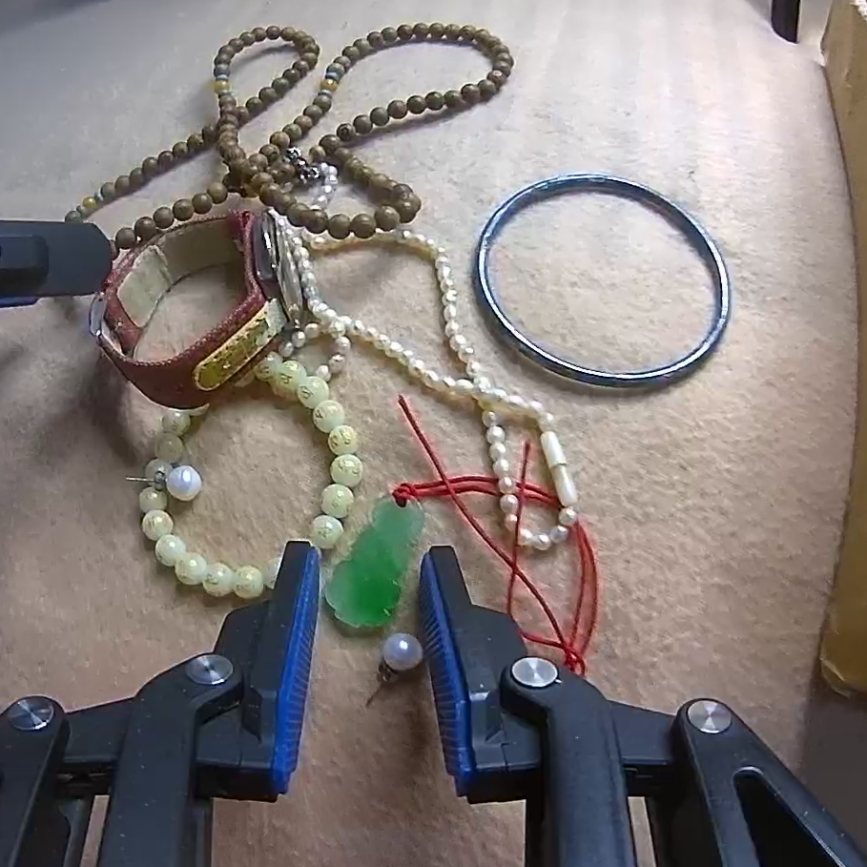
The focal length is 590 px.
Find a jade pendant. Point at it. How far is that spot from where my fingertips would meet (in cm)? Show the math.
Where the fingertips would meet: pixel (364, 566), depth ≈ 12.9 cm
Jade pendant: pixel (375, 575), depth ≈ 12.6 cm
Forward = object depth - fingertip depth = 12.6 - 12.9 = -0.3 cm
Right of the fingertips ≈ 0.2 cm
Down from the fingertips ≈ 0.1 cm
Straight-line distance = sqrt(forward^2 + right^2 + down^2) = sqrt((-0.3)^2 + 0.2^2 + 0.1^2) = 0.4 cm
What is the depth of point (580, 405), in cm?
13.3
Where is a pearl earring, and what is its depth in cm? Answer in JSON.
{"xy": [401, 650], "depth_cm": 11.8}
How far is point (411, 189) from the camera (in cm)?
16.2
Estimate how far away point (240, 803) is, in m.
0.113
